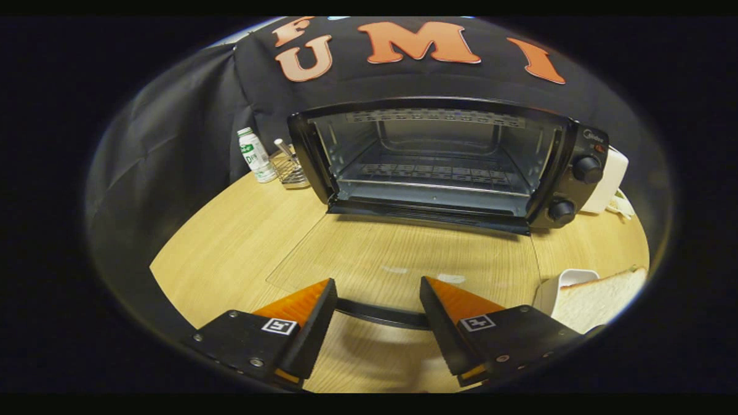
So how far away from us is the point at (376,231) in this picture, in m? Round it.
0.28 m
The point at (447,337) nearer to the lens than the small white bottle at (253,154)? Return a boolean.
True
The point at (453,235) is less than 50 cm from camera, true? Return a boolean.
True
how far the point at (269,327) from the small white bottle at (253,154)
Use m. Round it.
0.55 m
